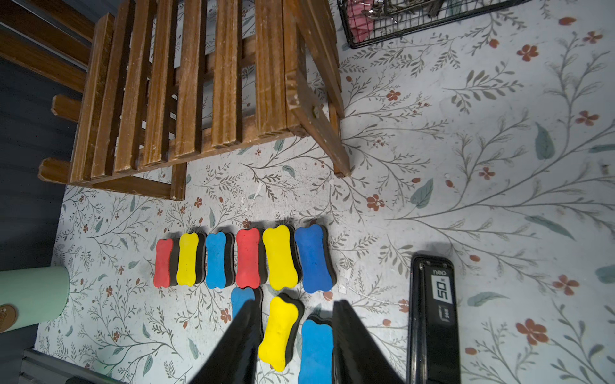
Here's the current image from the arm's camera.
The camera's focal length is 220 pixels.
The yellow eraser at [285, 269] has a depth from the camera of 10.5in.
Looking down the gripper's axis, the fingertips are behind the red eraser at [167, 245] by 8.3in.
Measured from the fingertips, the blue eraser at [319, 277] is 6.3in away.
The lateral shift required before the jaws line up with the yellow eraser at [285, 269] is 0.7in to the left.
Seen from the wrist camera, the red eraser at [167, 245] is offset from the fingertips by 8.4in to the left.
